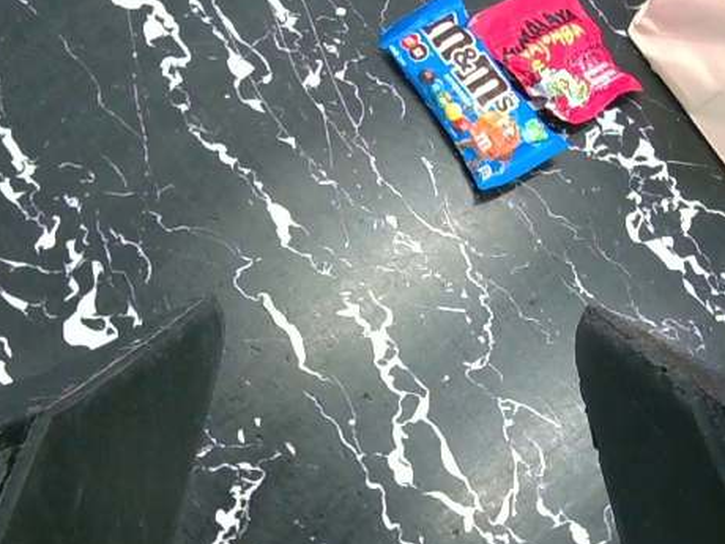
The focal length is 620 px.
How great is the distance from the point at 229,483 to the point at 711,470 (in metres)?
0.31

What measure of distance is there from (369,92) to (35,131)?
20.9 cm

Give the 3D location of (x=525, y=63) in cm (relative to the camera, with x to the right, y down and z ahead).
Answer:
(10.9, -14.0, 40.2)

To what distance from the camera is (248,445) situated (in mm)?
357

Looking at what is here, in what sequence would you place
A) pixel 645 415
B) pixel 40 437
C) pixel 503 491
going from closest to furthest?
pixel 40 437
pixel 645 415
pixel 503 491

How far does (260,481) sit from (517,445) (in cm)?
14.9

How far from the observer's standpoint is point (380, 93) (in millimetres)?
406

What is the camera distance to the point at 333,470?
35.6 cm

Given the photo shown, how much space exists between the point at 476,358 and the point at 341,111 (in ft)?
0.59

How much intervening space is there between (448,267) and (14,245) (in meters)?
0.26

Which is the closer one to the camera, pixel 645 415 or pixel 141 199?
pixel 645 415

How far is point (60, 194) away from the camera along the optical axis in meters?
0.38

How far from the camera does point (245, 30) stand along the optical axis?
41.0cm

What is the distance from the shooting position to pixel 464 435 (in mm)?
364

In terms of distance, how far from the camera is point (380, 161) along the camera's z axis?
15.61 inches

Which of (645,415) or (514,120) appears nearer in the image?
(645,415)

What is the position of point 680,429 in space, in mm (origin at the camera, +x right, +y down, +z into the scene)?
(47, 24, 90)

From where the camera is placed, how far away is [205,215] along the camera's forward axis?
0.38 meters

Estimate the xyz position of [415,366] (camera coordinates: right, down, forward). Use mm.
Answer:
(32, 56, 370)

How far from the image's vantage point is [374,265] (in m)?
0.38

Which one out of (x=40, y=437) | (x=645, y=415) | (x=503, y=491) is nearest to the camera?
(x=40, y=437)

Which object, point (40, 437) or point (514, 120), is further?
point (514, 120)

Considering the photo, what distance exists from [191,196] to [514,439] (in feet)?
0.80
